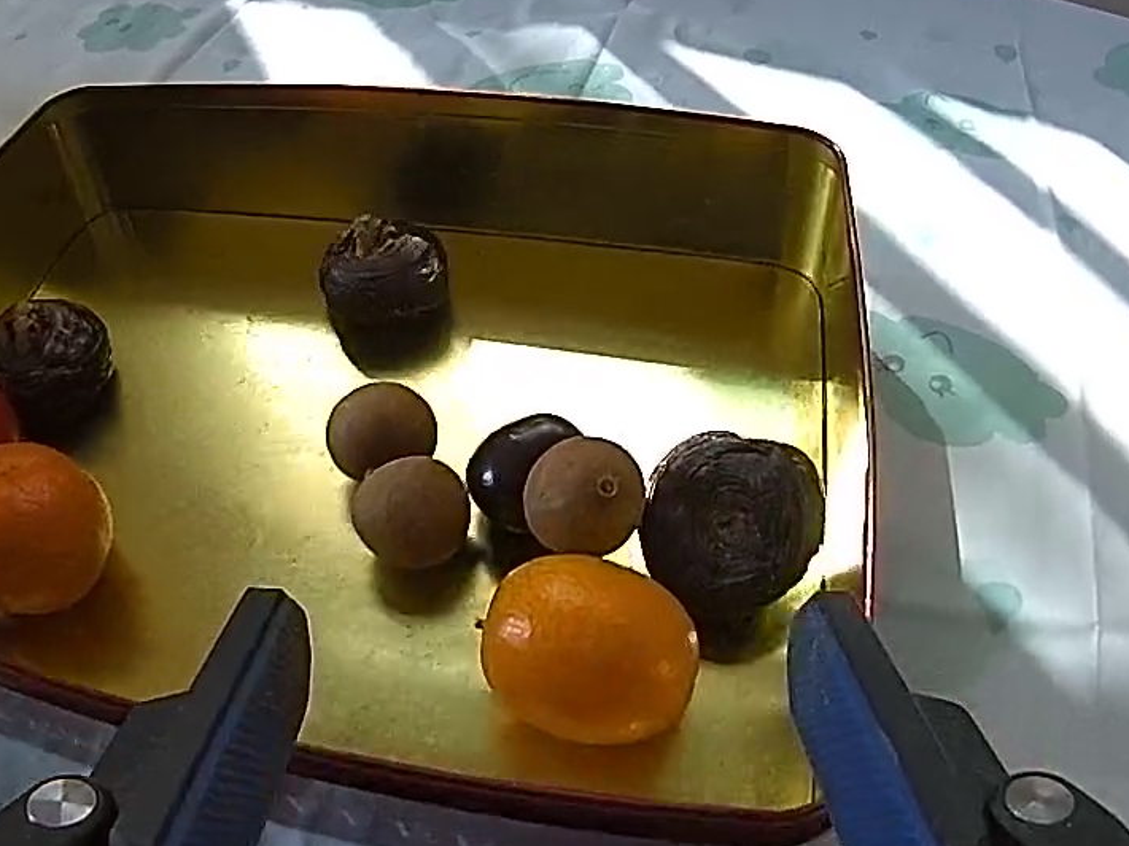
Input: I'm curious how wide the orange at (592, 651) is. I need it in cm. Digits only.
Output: 4.0
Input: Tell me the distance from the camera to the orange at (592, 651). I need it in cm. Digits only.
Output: 16.7
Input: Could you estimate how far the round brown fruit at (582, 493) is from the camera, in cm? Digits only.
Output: 18.9
